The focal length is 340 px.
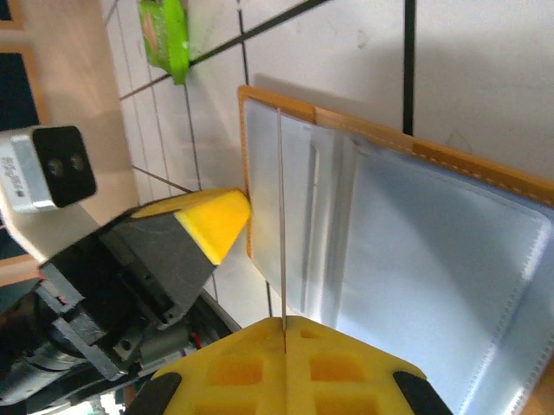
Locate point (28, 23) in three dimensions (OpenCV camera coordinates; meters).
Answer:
(-0.364, -0.275, 0.498)

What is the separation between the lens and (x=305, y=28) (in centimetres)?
13.0

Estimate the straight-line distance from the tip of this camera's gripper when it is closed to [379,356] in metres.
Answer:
0.032

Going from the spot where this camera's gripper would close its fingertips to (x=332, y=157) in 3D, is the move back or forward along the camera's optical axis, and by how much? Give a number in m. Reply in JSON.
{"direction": "forward", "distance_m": 0.026}

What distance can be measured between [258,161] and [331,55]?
0.060 meters

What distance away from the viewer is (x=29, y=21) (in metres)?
0.497

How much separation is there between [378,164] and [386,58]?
1.27 inches

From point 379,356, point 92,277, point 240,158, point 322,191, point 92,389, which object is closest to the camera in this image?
point 379,356

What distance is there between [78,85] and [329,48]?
0.559 meters

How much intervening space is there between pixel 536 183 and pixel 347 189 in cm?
5.6

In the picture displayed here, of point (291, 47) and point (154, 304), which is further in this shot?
point (154, 304)

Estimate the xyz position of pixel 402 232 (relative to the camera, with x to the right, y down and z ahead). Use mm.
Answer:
(38, 6, 102)

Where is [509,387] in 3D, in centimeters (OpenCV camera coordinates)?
(5.7, 4.3, 8.3)

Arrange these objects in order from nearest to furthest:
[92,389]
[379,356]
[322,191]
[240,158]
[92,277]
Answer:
1. [379,356]
2. [322,191]
3. [92,277]
4. [240,158]
5. [92,389]

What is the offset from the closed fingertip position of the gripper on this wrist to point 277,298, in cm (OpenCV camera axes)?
(-0.2, 1.8, 11.0)

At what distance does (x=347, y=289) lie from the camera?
0.131 meters

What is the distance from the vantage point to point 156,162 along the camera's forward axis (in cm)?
39.1

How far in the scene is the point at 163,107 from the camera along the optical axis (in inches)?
12.60

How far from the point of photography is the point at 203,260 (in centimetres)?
17.3

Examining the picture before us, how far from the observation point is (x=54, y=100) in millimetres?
533

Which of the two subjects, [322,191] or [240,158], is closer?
[322,191]

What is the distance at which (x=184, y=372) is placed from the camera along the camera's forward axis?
0.064 meters

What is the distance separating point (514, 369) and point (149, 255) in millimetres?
153

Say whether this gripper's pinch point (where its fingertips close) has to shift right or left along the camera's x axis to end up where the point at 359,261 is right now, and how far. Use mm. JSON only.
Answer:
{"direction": "right", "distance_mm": 27}

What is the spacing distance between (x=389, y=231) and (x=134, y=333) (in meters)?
0.146

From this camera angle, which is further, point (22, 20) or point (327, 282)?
point (22, 20)

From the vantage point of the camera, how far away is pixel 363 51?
0.360ft
